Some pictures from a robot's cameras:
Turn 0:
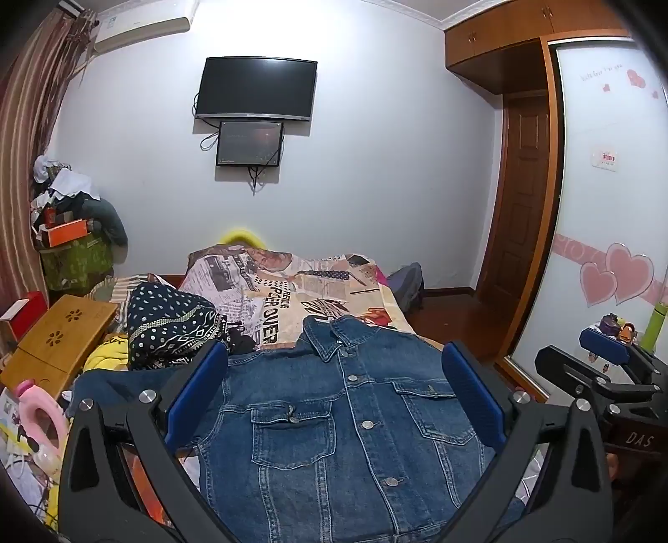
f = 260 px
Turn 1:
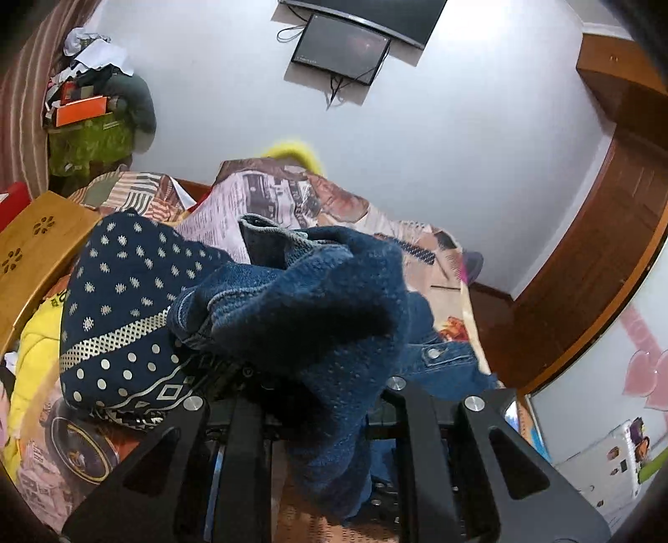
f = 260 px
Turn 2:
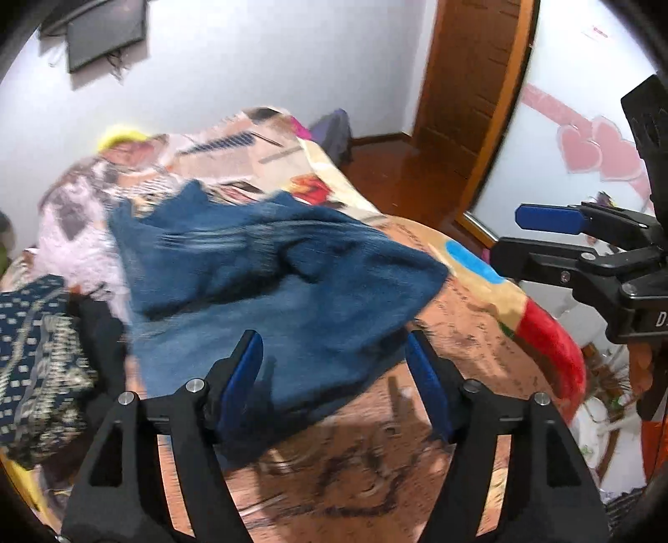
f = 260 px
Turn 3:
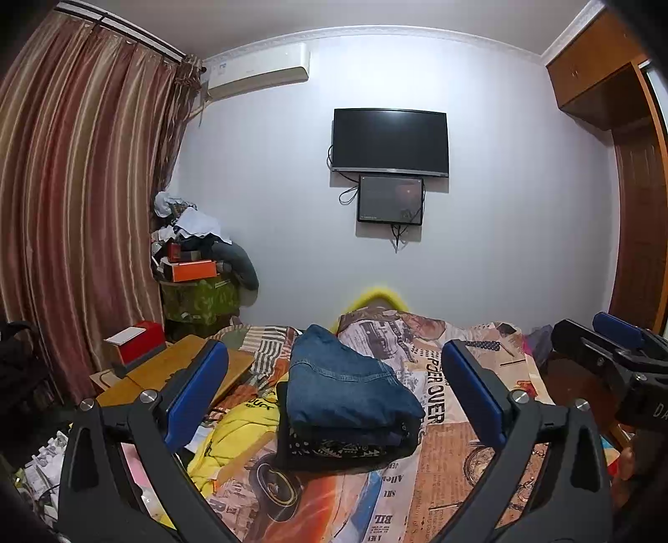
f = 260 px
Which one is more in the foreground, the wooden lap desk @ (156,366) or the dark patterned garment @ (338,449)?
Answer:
the dark patterned garment
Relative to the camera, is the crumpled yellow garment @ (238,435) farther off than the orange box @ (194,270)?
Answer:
no
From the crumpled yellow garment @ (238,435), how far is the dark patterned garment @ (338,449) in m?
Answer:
roughly 0.195 metres
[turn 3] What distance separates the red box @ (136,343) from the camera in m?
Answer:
roughly 0.742 metres
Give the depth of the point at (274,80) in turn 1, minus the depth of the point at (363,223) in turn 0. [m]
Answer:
-0.803 metres
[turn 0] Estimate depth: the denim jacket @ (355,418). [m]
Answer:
roughly 0.319 metres
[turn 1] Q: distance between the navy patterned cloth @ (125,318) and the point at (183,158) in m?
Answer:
roughly 1.343 metres
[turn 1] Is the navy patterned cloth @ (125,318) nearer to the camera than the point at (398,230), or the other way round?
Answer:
the navy patterned cloth @ (125,318)
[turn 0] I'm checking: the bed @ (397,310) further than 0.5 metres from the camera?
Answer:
yes
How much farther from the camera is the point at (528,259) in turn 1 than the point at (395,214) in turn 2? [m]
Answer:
0.453 metres
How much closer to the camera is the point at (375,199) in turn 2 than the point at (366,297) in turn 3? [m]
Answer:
0.301 metres
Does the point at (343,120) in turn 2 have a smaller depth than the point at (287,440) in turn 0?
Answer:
no
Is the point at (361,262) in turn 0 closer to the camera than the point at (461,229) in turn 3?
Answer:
yes
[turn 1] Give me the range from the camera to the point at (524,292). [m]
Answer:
roughly 1.758 metres
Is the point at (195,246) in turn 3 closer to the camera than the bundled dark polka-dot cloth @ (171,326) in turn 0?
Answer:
no
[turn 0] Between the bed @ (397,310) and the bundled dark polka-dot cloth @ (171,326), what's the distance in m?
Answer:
roughly 0.734 metres
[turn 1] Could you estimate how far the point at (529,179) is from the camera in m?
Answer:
roughly 1.267 metres
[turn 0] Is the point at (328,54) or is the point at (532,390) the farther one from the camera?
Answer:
the point at (328,54)
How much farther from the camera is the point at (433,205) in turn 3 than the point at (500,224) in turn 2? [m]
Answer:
0.405 metres
